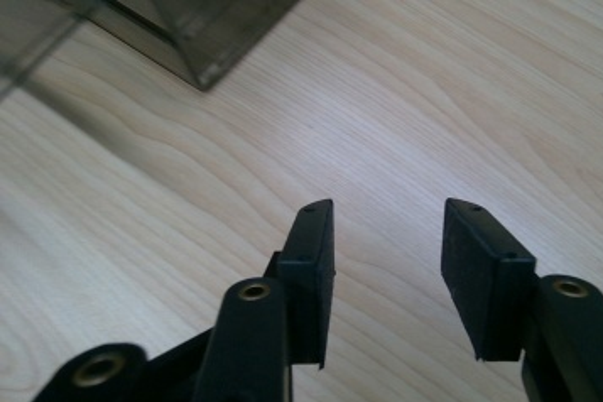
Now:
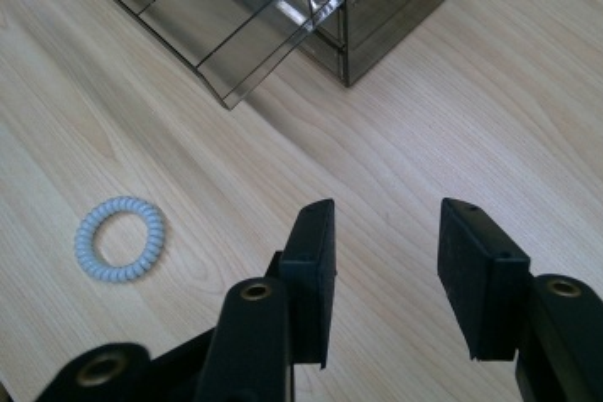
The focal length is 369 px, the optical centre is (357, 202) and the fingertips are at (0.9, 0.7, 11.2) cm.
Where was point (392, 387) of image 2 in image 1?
out of view
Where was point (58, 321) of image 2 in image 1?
out of view
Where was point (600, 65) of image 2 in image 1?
[500, 34]
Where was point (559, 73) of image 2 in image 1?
[457, 48]
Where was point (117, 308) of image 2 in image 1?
out of view
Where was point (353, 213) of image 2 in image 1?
[218, 247]
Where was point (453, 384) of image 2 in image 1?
out of view
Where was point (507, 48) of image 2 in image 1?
[394, 26]
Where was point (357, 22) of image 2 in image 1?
[193, 5]
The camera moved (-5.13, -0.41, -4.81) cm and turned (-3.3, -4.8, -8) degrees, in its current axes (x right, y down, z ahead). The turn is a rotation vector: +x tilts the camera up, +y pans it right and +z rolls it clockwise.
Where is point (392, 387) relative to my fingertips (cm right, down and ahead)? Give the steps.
In image 1: out of view, so can't triangulate
Depth by eye ≈ 20.5 cm
Right of the camera = (x - centre x) * depth / focal length = (392 - 357) * 20.5 / 369 = 1.9 cm
Down from the camera = (y - centre y) * depth / focal length = (387 - 202) * 20.5 / 369 = 10.3 cm
From the fingertips = (right, down, depth) - fingertips = (1.9, 10.3, 20.5) - (0.9, 0.7, 11.2) = (1.0, 9.6, 9.3) cm
Between the fingers? no
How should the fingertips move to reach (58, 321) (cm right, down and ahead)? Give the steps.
In image 1: out of view, so can't triangulate
Depth by eye ≈ 21.2 cm
Right of the camera ≈ -17.4 cm
Down from the camera ≈ 7.0 cm
From the fingertips = (right, down, depth) - fingertips = (-17.4, 7.0, 21.2) - (0.9, 0.7, 11.2) = (-18.3, 6.3, 10.0) cm
Between the fingers? no
